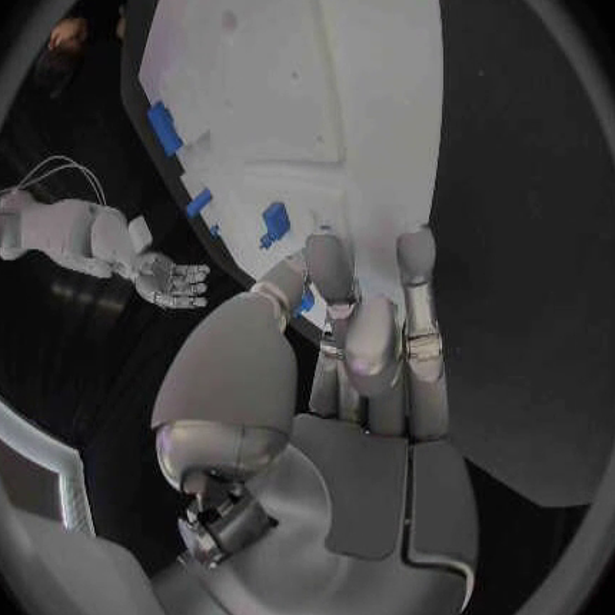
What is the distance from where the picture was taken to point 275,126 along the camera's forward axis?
0.10 m

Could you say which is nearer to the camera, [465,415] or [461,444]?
[465,415]

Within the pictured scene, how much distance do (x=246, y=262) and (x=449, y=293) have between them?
33.5 cm

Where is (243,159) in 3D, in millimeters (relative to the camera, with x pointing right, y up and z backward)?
(-54, 102, -144)

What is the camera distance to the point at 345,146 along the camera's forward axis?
0.09 metres

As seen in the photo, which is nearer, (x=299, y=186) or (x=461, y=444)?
(x=299, y=186)

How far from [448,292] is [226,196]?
246 mm

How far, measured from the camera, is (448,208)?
0.08 metres

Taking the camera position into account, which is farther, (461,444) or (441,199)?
(461,444)

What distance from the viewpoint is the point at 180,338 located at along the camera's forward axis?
0.96 metres

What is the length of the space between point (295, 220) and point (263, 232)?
0.08 m

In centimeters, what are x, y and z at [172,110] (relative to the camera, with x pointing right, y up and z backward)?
(-15.9, 18.6, -15.0)

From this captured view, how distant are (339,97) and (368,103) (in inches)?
0.60

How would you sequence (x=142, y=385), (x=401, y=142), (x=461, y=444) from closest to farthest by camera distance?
(x=401, y=142), (x=461, y=444), (x=142, y=385)

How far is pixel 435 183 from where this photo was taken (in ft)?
0.25

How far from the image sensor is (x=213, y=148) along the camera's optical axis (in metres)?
0.17

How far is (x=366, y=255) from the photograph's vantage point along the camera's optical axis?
13.8 cm

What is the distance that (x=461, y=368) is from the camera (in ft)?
0.48

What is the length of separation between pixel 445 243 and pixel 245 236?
0.835 ft

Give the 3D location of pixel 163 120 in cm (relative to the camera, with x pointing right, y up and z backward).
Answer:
(-17.3, 18.1, -15.4)

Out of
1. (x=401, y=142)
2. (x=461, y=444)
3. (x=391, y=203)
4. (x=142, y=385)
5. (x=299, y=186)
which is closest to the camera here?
(x=401, y=142)

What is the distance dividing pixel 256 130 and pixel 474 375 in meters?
0.24

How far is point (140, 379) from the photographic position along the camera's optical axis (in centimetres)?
79.9
